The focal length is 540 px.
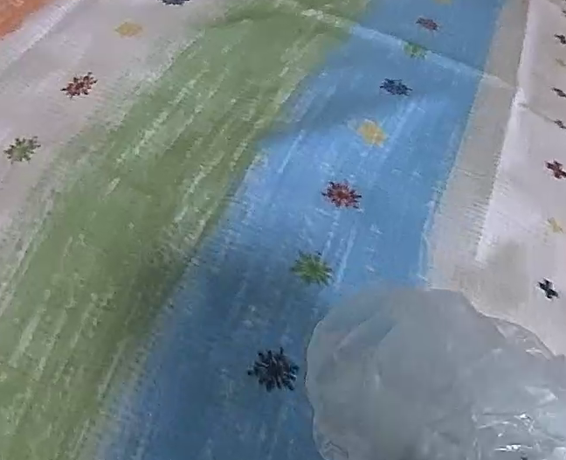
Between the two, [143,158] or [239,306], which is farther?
[143,158]

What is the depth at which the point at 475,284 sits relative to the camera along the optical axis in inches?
11.59

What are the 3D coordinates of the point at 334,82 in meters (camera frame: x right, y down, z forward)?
(0.032, -0.105, 0.374)

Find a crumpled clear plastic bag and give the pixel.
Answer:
(470, 424)

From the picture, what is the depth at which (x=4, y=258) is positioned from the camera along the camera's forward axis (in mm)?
250

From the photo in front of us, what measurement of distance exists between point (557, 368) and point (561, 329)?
19.4cm

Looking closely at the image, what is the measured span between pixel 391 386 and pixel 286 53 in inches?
12.53

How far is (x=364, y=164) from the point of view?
33.1cm

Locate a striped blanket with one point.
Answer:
(233, 180)

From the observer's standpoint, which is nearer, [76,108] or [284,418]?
[284,418]

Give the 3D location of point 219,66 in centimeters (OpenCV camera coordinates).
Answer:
(-4.8, -11.1, 35.8)

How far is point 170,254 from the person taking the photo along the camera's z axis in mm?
269

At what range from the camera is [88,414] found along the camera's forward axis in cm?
21.5

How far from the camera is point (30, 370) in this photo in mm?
221

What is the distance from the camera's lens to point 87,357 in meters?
0.230

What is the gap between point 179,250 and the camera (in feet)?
0.889

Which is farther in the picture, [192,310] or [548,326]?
[548,326]

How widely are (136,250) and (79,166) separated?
0.067 metres

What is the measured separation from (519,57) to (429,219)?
24.9 centimetres
